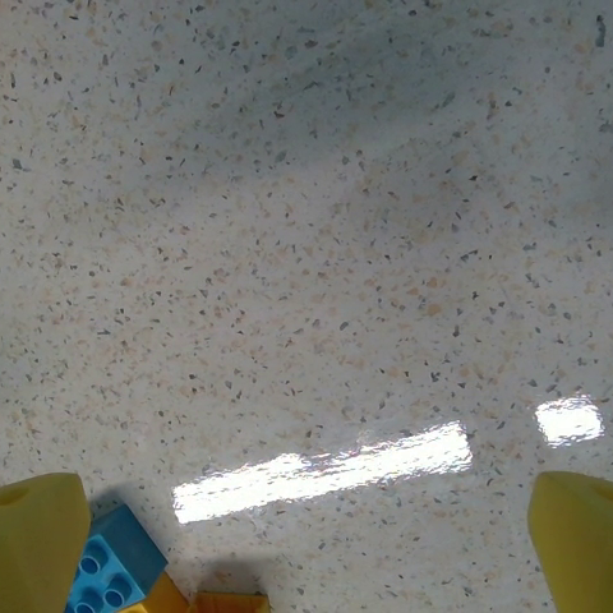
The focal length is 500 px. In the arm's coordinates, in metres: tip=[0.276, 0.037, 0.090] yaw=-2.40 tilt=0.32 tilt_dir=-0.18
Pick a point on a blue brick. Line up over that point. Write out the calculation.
Blue brick: pixel (123, 562)
Where the gripper would land: (353, 365)
Error right in the picture ~ -0.087 m
Error up in the picture ~ -0.080 m
Picture right, in the arm's axes = (cos(yaw), sin(yaw)) = (cos(-2.40), sin(-2.40)) = (-0.737, -0.675)
Picture up, in the arm's axes = (-sin(yaw), cos(yaw)) = (0.675, -0.737)
Move = error right * picture right + error up * picture up = -0.087 * (-0.737, -0.675) + (-0.080) * (0.675, -0.737) = (0.010, 0.118) m
New position = tip + move = (0.276, 0.037) + (0.010, 0.118) = (0.286, 0.155) m
Distance to move = sqrt(0.010**2 + 0.118**2) = 0.118 m
Lined up before the move (within 0.02 m)? 0.118 >= 0.02, so no
